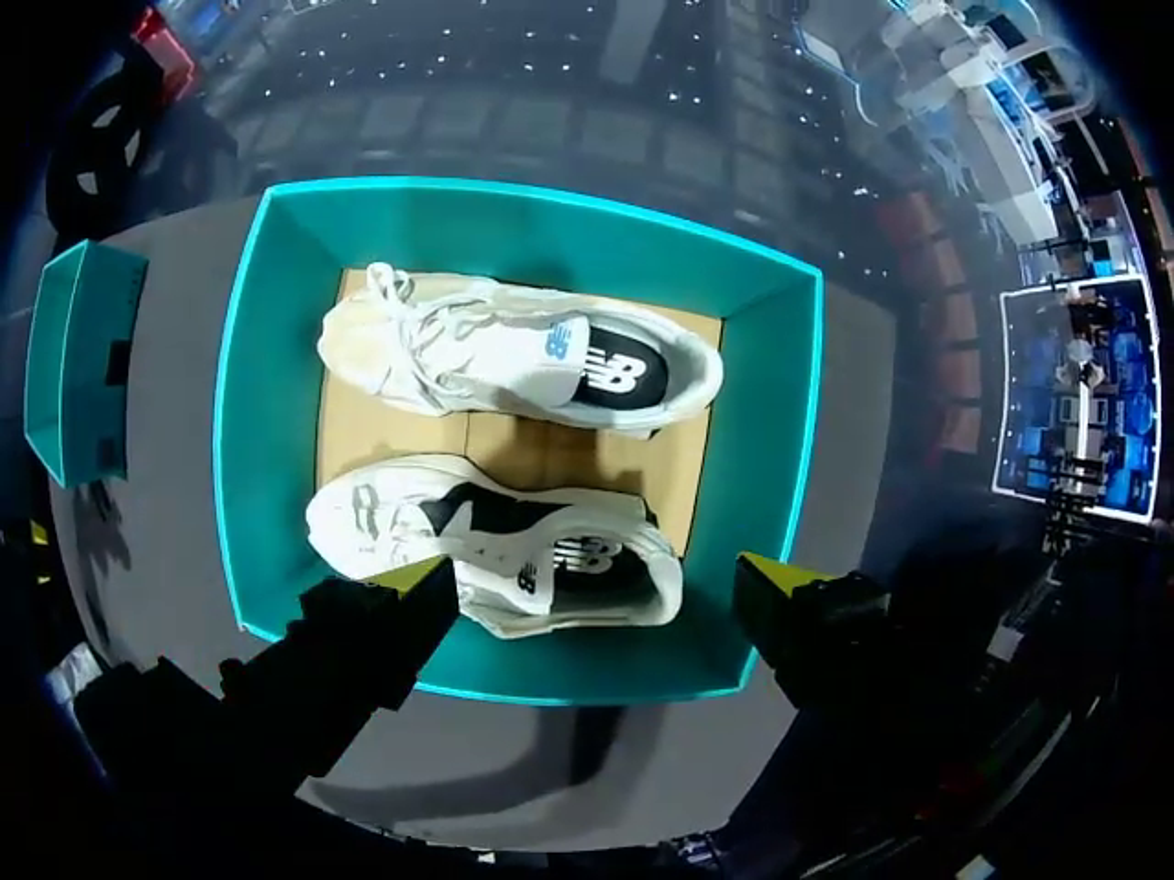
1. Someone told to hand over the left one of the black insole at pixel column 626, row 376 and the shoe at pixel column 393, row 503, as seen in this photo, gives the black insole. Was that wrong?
yes
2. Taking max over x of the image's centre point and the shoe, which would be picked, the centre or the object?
the centre
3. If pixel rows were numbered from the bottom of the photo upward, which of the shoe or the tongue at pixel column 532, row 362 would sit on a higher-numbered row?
the tongue
